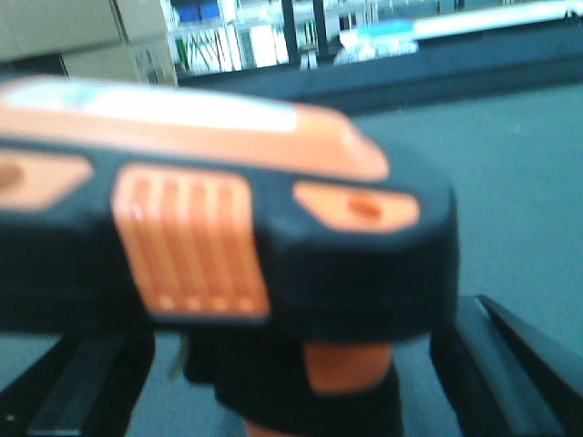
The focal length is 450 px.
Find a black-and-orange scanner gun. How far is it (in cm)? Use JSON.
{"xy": [248, 225], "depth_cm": 6.1}
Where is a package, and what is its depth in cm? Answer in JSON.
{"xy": [144, 61], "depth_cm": 80.0}
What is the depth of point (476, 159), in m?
0.478
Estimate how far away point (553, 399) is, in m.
0.070
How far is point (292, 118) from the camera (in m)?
0.077
